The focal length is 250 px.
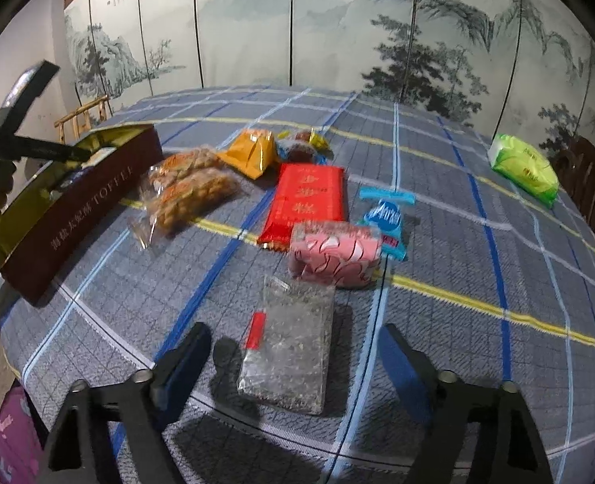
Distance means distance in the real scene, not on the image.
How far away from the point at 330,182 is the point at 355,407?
0.166 metres

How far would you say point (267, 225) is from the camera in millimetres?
169

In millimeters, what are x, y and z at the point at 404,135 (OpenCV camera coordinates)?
(165, -167, 330)

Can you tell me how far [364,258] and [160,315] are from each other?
0.124 m

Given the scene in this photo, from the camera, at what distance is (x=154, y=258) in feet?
0.521

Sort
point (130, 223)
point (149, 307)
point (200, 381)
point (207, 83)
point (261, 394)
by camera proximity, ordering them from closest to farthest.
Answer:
point (261, 394) < point (200, 381) < point (149, 307) < point (130, 223) < point (207, 83)

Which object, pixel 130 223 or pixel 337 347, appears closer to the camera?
pixel 337 347

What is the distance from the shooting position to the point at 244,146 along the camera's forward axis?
0.214 m

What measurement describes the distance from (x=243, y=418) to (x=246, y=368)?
34mm

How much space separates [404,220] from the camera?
191 millimetres

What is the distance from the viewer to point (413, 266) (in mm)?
159

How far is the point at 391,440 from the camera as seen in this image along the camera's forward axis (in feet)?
0.278

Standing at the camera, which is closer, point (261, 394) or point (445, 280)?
point (261, 394)

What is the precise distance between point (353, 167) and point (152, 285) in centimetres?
21.5

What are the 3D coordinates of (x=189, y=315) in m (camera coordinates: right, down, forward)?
(-0.064, 0.043, 0.130)

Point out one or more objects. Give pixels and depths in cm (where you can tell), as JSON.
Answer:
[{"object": "clear seed packet", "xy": [289, 347]}, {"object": "checked tablecloth", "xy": [453, 307], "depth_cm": 13.6}]

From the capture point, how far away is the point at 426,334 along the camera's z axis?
124 millimetres

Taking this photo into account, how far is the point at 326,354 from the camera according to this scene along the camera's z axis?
9.4 cm
